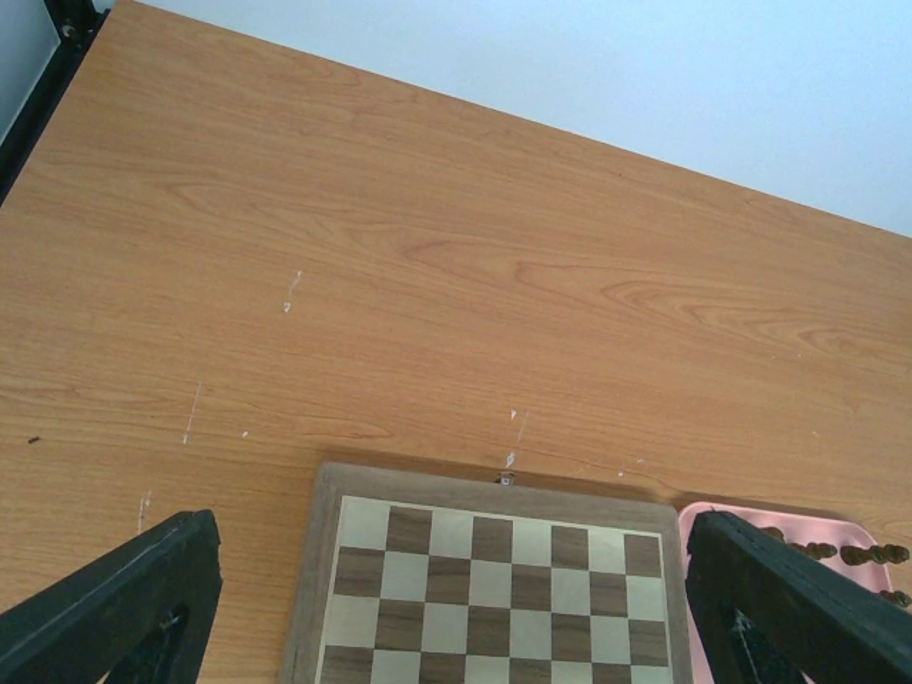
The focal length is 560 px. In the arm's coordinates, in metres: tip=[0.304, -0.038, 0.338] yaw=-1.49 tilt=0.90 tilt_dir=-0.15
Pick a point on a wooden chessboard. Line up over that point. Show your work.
Wooden chessboard: pixel (442, 580)
Going straight down, the gripper lands at: (322, 586)
Error right in the picture: about 0.080 m
Error up in the picture: about 0.005 m
Picture right, in the arm's axes = (cos(yaw), sin(yaw)) = (cos(-1.49), sin(-1.49)) = (0.081, -0.997)
Picture up, in the arm's axes = (-sin(yaw), cos(yaw)) = (0.997, 0.081)
Move = error right * picture right + error up * picture up = 0.080 * (0.081, -0.997) + 0.005 * (0.997, 0.081) = (0.011, -0.079) m
Goal = tip + move = (0.304, -0.038) + (0.011, -0.079) = (0.315, -0.117) m
Distance to move = sqrt(0.011^2 + (-0.079)^2) = 0.080 m
Already lined up (within 0.02 m)? 0.080 >= 0.02, so no
